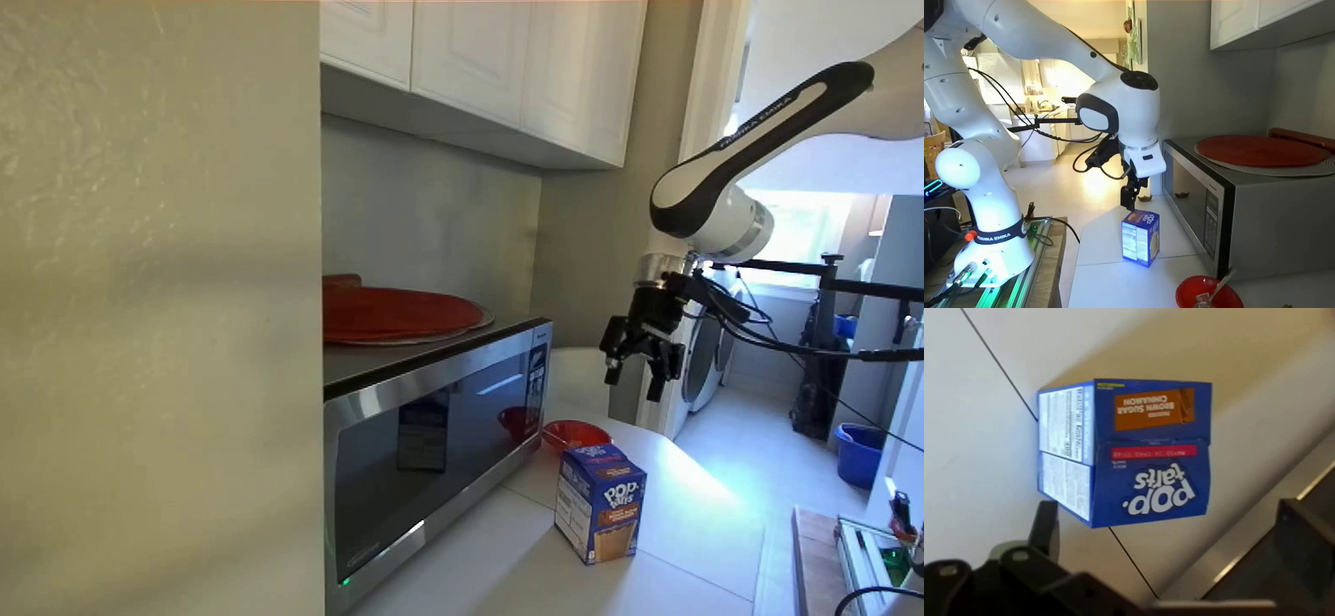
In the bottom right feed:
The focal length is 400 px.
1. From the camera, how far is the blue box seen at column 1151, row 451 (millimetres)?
approximately 266 mm
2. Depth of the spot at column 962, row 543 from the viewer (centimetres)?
approximately 35.0 cm
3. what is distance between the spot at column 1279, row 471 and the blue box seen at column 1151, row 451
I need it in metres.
approximately 0.292 m
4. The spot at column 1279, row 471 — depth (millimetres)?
approximately 506 mm
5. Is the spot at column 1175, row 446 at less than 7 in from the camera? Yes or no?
no
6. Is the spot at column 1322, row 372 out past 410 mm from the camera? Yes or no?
yes
